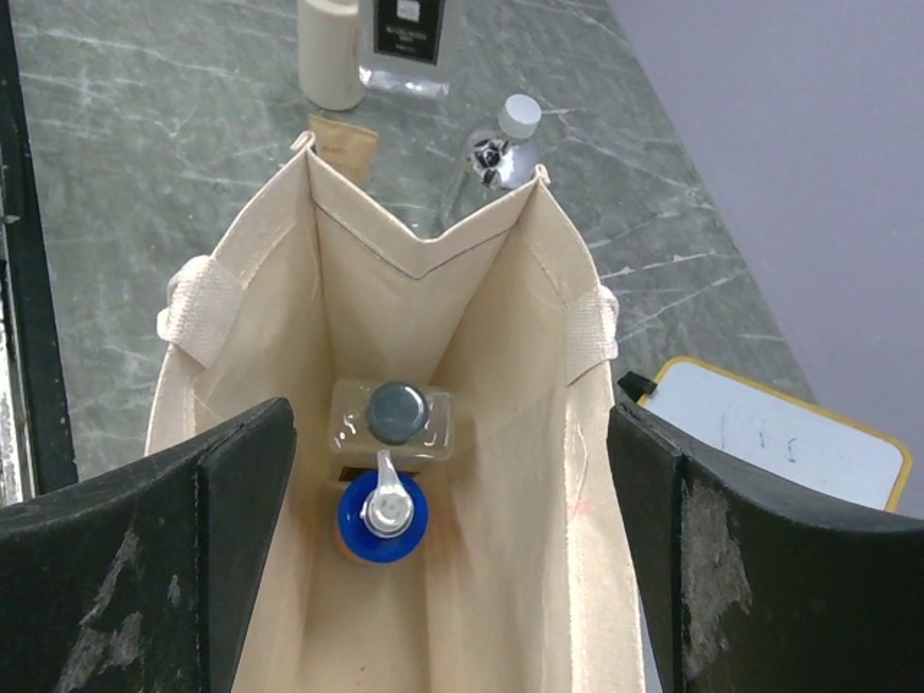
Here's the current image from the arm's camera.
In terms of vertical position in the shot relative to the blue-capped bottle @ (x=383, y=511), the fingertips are further up.
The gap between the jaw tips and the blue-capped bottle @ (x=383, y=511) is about 7.0 in.
